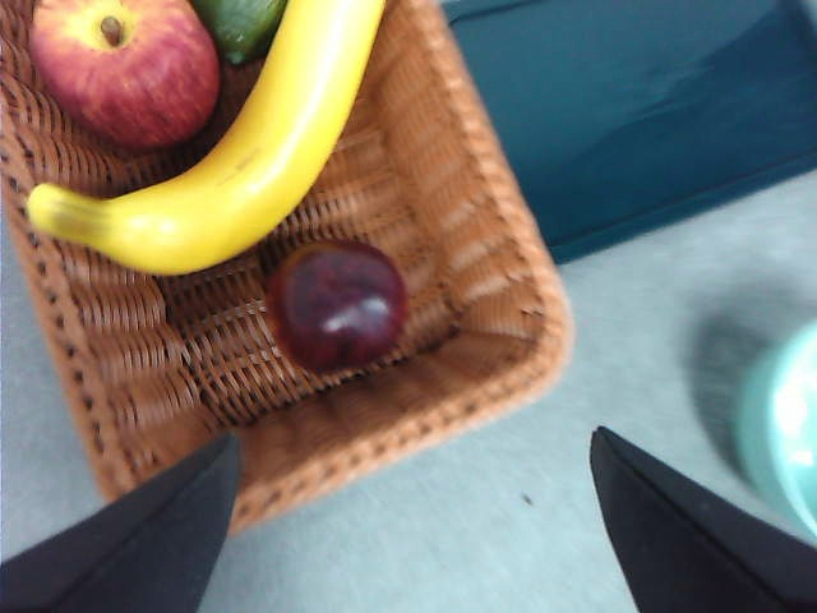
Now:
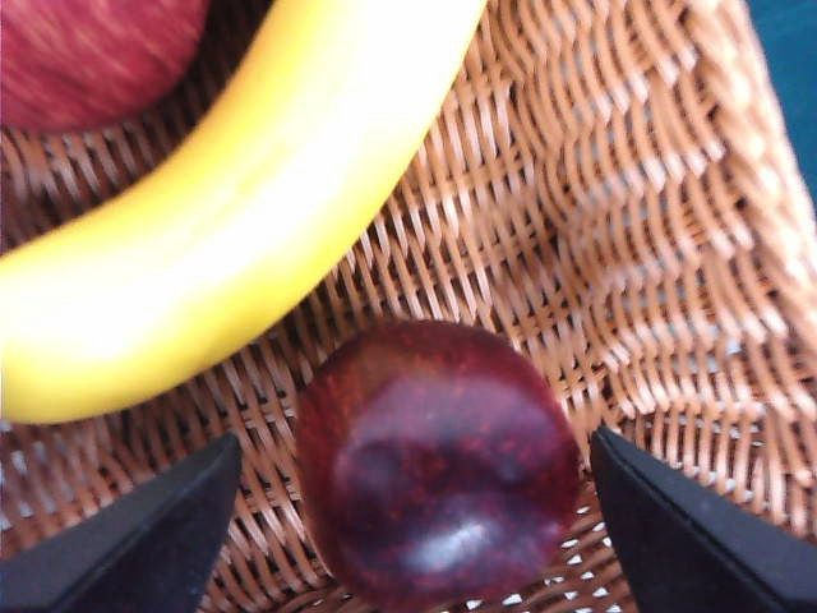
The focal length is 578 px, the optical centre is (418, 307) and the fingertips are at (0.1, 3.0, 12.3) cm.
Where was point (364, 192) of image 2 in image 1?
[305, 163]
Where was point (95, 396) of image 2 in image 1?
[172, 259]
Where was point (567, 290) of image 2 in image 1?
[421, 242]
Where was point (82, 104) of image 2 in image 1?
[163, 131]
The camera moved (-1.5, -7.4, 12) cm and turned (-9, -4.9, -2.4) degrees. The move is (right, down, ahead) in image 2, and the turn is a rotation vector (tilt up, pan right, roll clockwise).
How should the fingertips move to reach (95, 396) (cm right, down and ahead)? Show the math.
In image 1: (172, 259)
Lens distortion: small
With the camera's turn undone = (172, 259) rotated by (9, 4.9, 2.4) degrees = (227, 159)
Parallax in y = 159 - 396 = -237 px
Pixels from centre = 159 - 307 = -148 px
Depth = (focal length * move down - pixels from centre * move ahead) / parallax = (578 * (-7.4) - (-148) * 12) / (-237) = (-4277.2 - (-1776)) / (-237) = -2501.2 / (-237) = 10.6 cm
Right of the camera = (x - centre x) * depth / focal length = (95 - 418) * 10.6 / 578 = -5.9 cm
Down from the camera = (y - centre y) * depth / focal length = (396 - 307) * 10.6 / 578 = 1.6 cm
Offset = (right, down, depth) - fingertips = (-5.9, 1.6, 10.6) - (0.1, 3.0, 12.3) = (-6.0, -1.4, -1.7) cm
Between the fingers? no
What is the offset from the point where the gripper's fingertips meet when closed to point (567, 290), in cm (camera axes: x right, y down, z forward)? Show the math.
In image 1: (421, 242)
Lens distortion: small
With the camera's turn undone = (421, 242) rotated by (9, 4.9, 2.4) degrees = (476, 148)
Parallax in y = 148 - 290 = -142 px
Pixels from centre = 148 - 307 = -159 px
Depth = (focal length * move down - pixels from centre * move ahead) / parallax = (578 * (-7.4) - (-159) * 12) / (-142) = (-4277.2 - (-1908)) / (-142) = -2369.2 / (-142) = 16.7 cm
Right of the camera = (x - centre x) * depth / focal length = (567 - 418) * 16.7 / 578 = 4.3 cm
Down from the camera = (y - centre y) * depth / focal length = (290 - 307) * 16.7 / 578 = -0.5 cm
Offset = (right, down, depth) - fingertips = (4.3, -0.5, 16.7) - (0.1, 3.0, 12.3) = (4.2, -3.5, 4.4) cm
Between the fingers? no
